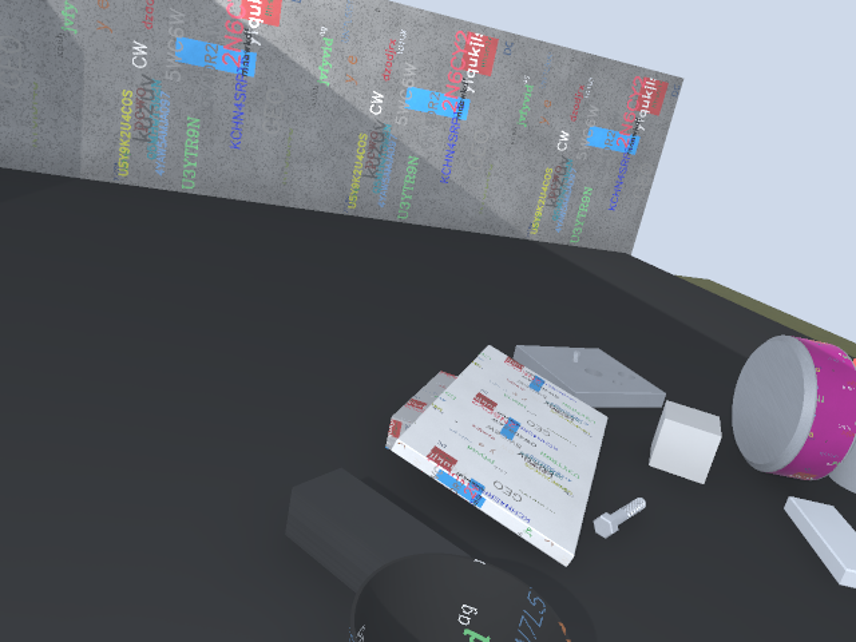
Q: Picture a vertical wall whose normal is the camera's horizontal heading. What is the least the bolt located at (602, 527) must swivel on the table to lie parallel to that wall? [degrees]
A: ~45°
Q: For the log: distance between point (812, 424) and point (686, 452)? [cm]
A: ~7 centimeters
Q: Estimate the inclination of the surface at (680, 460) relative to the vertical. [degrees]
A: ~0°
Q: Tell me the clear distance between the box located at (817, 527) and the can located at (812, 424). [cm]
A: ~2 centimeters
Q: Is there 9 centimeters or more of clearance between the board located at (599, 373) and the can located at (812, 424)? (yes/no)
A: no
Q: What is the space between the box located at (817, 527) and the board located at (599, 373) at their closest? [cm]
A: ~12 centimeters
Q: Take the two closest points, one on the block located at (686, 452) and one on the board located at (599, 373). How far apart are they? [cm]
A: ~5 centimeters
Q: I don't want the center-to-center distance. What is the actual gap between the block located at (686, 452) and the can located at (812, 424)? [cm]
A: ~3 centimeters
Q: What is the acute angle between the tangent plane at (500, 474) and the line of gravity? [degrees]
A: ~75°
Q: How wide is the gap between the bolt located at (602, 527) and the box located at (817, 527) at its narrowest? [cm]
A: ~9 centimeters
